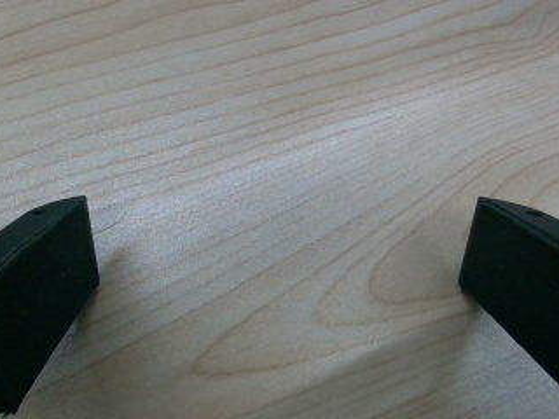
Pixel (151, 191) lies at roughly 4 in from the camera.
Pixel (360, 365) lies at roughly 4 in from the camera.
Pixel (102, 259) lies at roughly 4 in from the camera.
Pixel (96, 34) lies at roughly 5 in from the camera.
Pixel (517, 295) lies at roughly 3 in from the camera.
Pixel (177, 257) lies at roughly 4 in from the camera.
